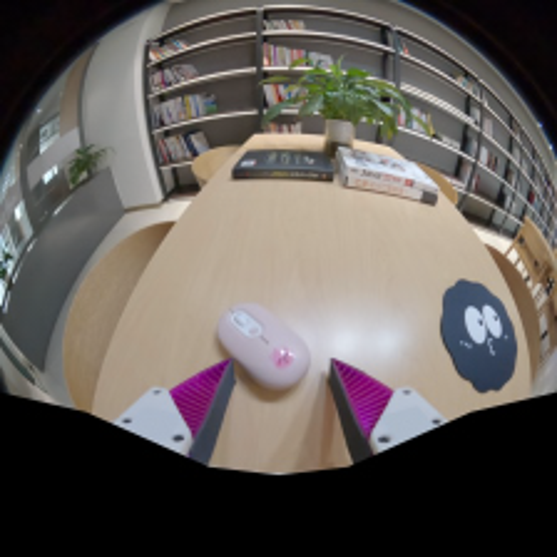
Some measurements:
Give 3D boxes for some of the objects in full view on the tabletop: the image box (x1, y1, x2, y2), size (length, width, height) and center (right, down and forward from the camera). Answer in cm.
1. pink computer mouse: [219, 303, 311, 390]; [9.7, 5.5, 3.5]; [-1.6, 6.4, 19.9] cm

